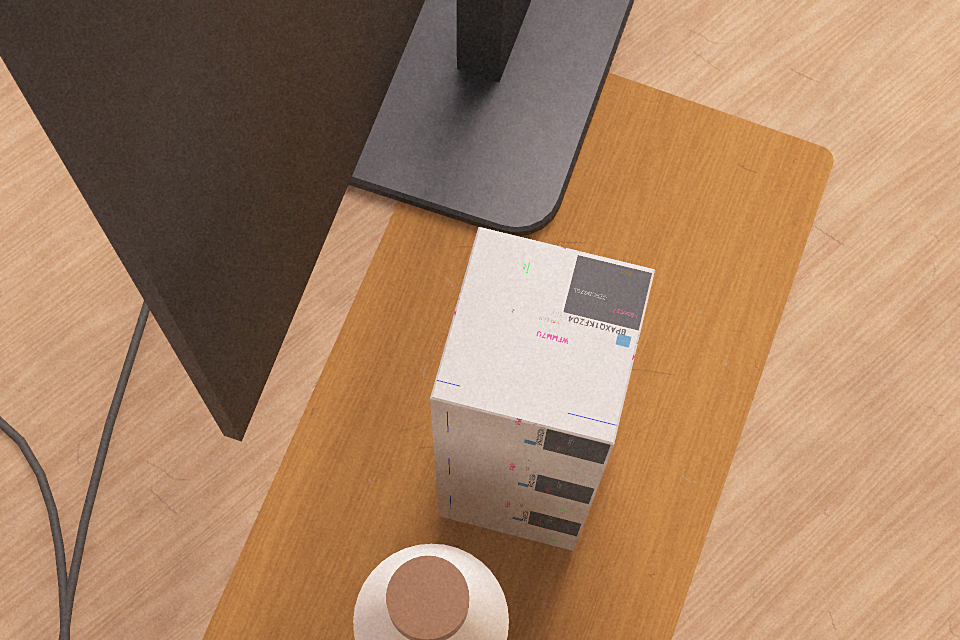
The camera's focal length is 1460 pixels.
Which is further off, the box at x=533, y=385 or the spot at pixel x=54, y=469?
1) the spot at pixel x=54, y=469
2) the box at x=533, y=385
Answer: 1)
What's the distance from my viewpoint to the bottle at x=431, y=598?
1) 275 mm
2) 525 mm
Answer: 2)
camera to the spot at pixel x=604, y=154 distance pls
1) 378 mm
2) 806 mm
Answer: 2)
